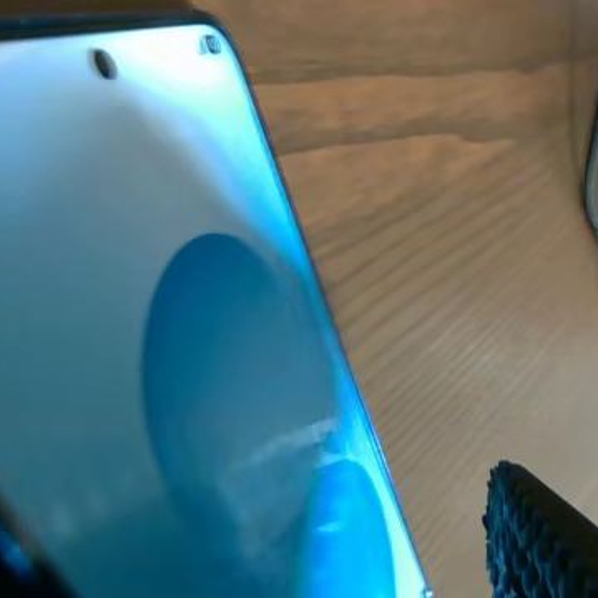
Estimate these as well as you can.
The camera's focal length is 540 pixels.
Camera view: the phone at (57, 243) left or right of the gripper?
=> left
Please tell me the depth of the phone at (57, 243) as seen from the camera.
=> about 0.070m
